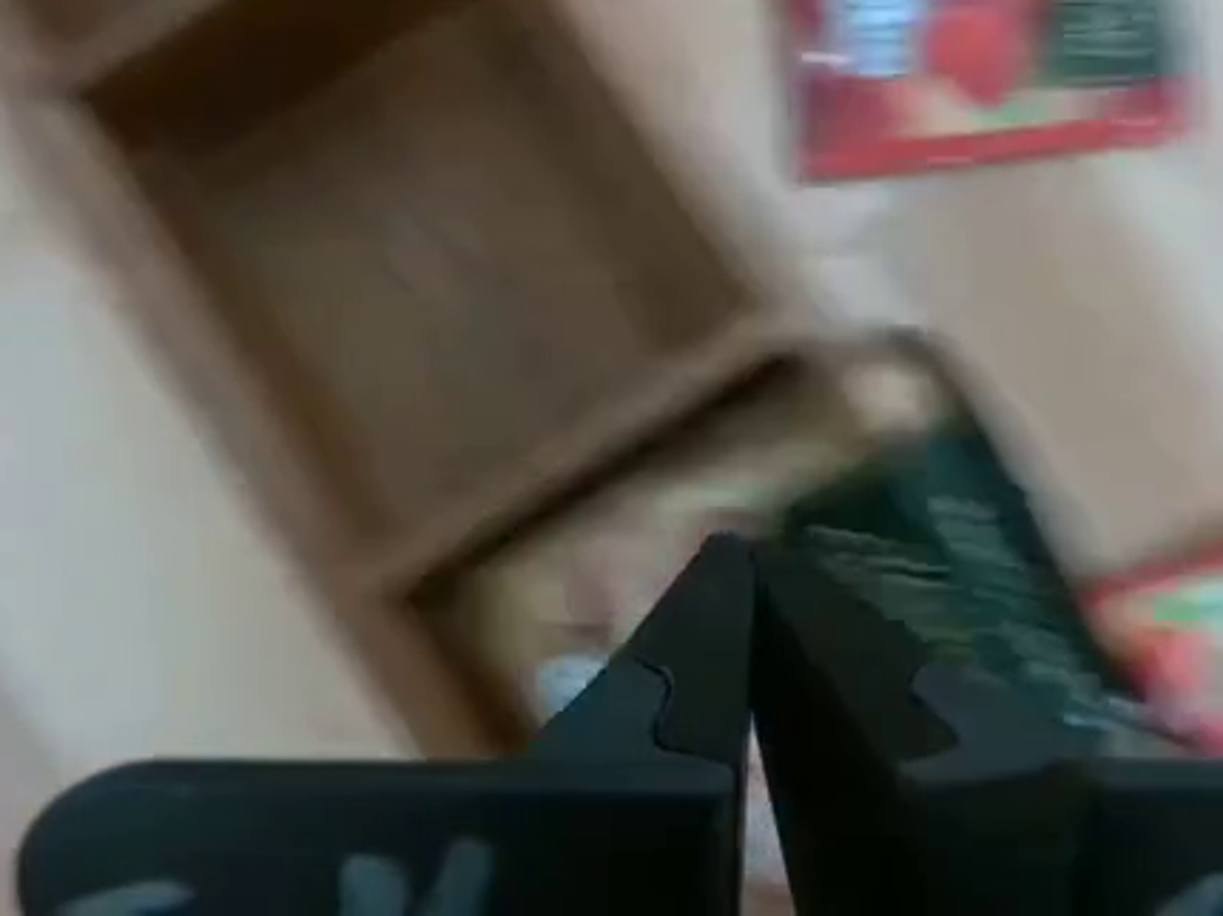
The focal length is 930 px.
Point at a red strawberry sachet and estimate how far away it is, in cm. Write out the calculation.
Location: (985, 52)
Endpoints: (791, 37), (1165, 4)
Apparent size = sqrt((1165 - 791)^2 + (37 - 4)^2) = 375 px
Physical size: about 7.1 cm
Distance = focal length * physical size / apparent size = 930 * 7.1 / 375 = 17.6 cm
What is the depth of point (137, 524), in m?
0.162
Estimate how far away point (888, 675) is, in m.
0.072
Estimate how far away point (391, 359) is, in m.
0.162
